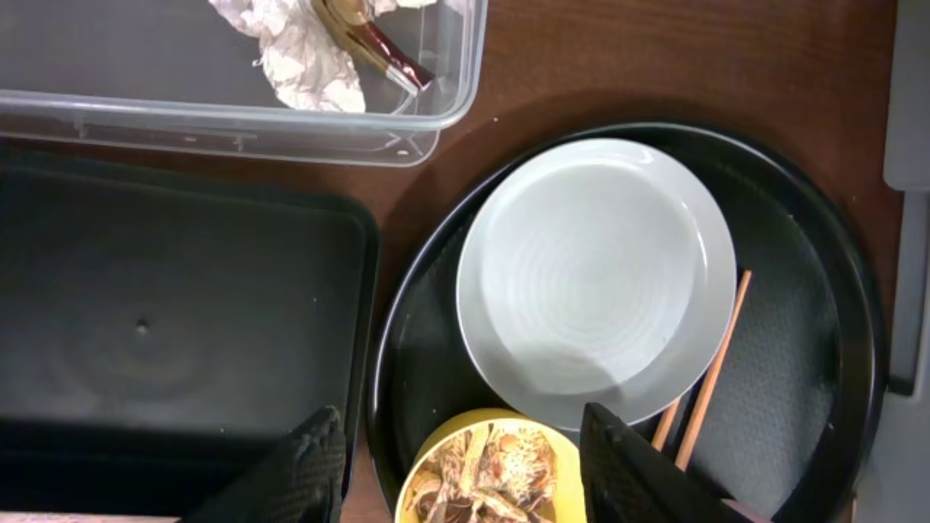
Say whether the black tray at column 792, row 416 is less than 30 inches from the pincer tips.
yep
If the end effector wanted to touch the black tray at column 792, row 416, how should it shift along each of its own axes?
9.7 inches to the right, 7.3 inches down, 7.7 inches forward
